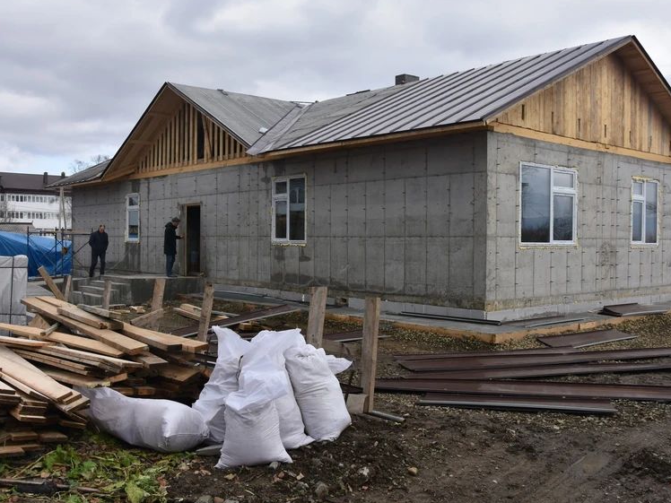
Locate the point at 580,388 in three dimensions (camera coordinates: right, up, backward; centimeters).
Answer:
(298, -167, -803)

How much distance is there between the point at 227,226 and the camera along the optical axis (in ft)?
60.7

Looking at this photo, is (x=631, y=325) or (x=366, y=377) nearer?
(x=366, y=377)

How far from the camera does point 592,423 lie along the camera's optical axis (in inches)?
263

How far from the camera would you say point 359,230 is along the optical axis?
14.5m

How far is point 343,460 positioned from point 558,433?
234 cm

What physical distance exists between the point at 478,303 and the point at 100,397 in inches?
311

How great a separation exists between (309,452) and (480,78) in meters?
11.9

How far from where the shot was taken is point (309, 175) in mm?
15781

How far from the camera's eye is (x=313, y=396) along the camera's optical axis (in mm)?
5694

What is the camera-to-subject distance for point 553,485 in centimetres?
508

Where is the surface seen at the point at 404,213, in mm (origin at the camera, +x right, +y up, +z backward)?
(1388, 762, -13502)

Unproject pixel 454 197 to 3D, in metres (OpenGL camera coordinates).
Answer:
(2.25, 1.02, -12.59)

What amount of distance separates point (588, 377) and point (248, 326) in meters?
5.92

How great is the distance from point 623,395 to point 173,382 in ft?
16.6

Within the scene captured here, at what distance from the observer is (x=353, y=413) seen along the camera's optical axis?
6.51 metres

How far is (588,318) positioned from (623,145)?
4.74m

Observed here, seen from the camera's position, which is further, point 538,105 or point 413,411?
point 538,105

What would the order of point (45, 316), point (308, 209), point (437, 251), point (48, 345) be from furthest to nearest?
point (308, 209)
point (437, 251)
point (45, 316)
point (48, 345)

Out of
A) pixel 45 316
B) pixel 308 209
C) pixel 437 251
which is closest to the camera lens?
pixel 45 316

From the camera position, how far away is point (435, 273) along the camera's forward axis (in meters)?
12.9

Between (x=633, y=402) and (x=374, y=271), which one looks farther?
(x=374, y=271)

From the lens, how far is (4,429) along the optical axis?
17.5ft
